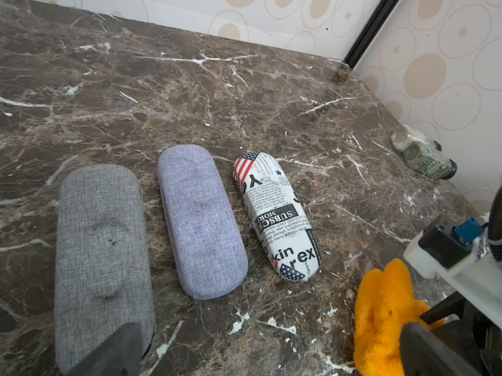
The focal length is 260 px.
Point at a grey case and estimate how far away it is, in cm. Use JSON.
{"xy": [209, 252], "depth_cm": 22.7}
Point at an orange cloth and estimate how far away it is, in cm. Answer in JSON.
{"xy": [388, 308], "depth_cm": 26.1}
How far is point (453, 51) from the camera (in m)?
0.625
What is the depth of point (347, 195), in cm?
41.3
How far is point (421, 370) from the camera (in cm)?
8.0
